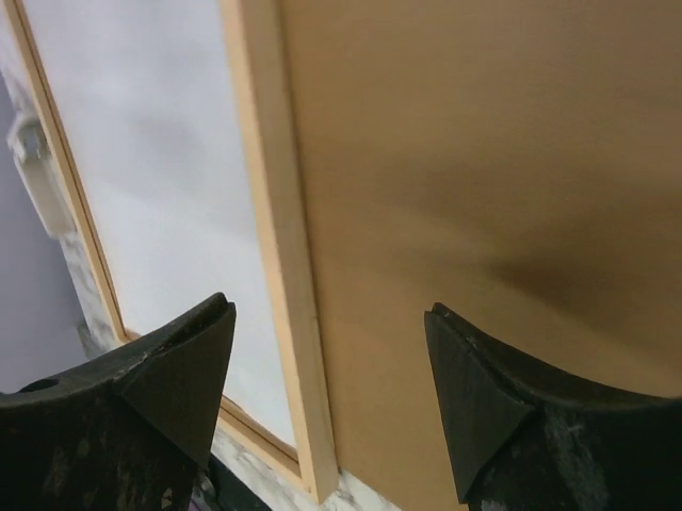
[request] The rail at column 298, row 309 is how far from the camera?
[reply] Approximately 23.8 centimeters.
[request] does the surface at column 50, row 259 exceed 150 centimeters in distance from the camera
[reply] No.
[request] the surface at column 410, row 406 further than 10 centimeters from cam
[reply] Yes.
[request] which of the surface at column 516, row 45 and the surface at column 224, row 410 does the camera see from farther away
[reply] The surface at column 224, row 410.
